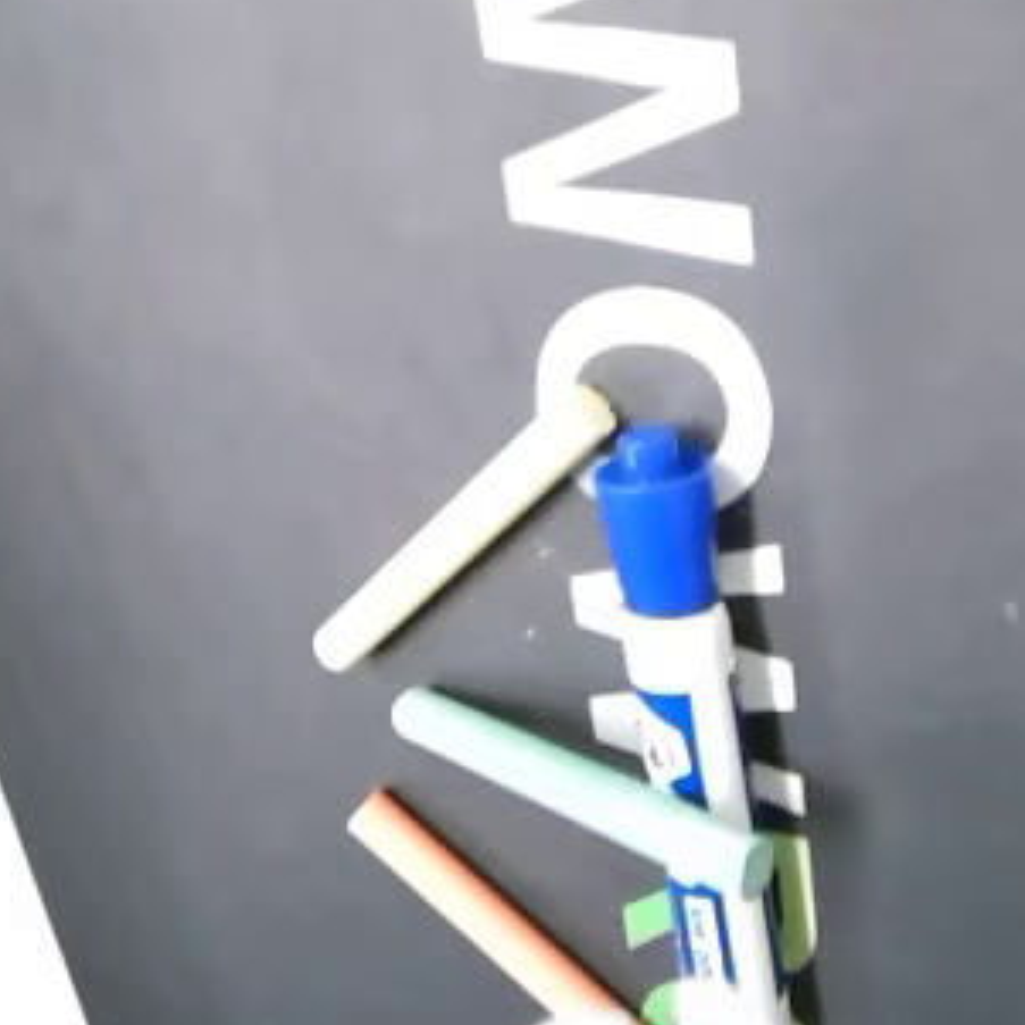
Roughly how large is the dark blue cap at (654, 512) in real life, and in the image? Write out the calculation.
Physical size ≈ 2.9 cm
Endpoints: (651, 423), (658, 614)
Size in the image = √((658 - 651)² + (614 - 423)²) = 191 px
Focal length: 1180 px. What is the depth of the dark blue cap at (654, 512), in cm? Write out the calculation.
Distance from the camera = focal length · physical size / size in the image = 1180 · 2.9 / 191 = 17.9 cm
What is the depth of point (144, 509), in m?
0.242
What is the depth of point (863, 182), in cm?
15.8
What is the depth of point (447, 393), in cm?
19.9
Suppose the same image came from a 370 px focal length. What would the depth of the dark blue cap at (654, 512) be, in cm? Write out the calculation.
Distance from the camera = focal length · physical size / size in the image = 370 · 2.9 / 191 = 5.6 cm
